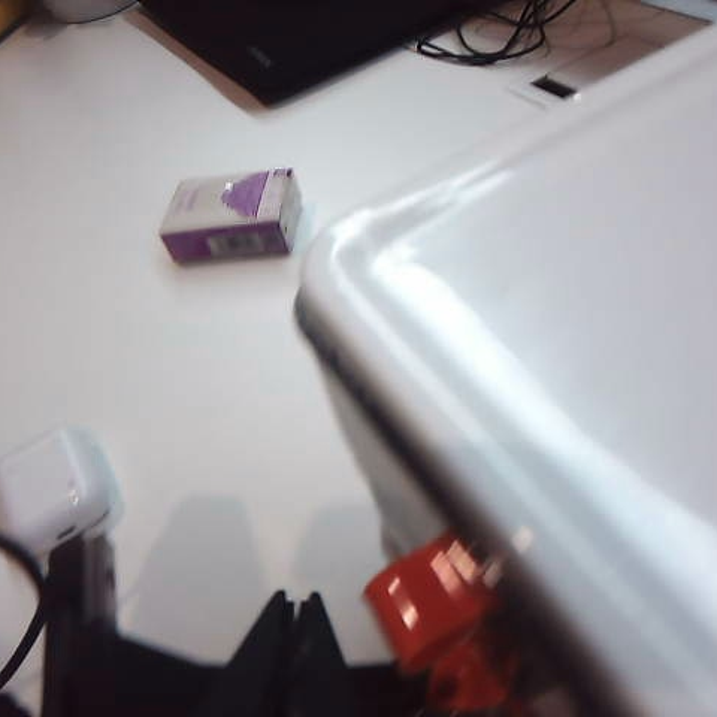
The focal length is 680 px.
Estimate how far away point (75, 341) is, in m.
0.393
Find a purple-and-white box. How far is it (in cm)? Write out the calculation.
Pixel: (242, 215)
Edge pixels: (163, 221), (299, 209)
Span in pixels = sqrt((299 - 163)^2 + (221 - 209)^2) = 137 px
Actual span ≈ 8.1 cm
Depth = focal length * actual span / span in pixels = 680 * 8.1 / 137 = 40.2 cm
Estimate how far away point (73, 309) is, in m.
0.414
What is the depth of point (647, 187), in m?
0.135
